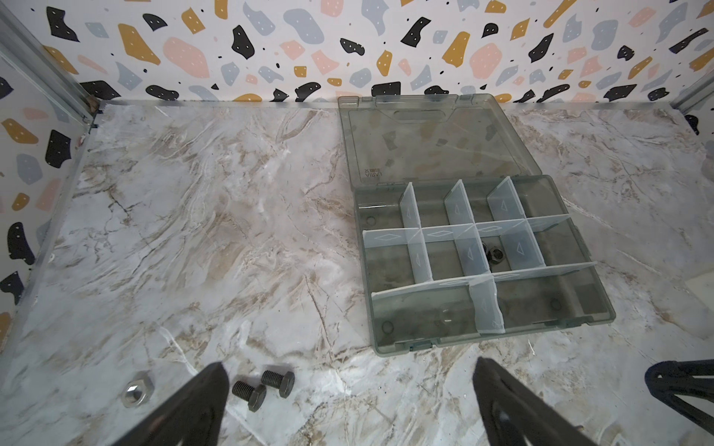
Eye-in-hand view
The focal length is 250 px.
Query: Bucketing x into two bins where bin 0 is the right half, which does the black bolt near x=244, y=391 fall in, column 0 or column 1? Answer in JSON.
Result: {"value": "column 1"}
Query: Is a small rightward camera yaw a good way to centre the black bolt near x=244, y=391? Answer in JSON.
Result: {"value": "no"}
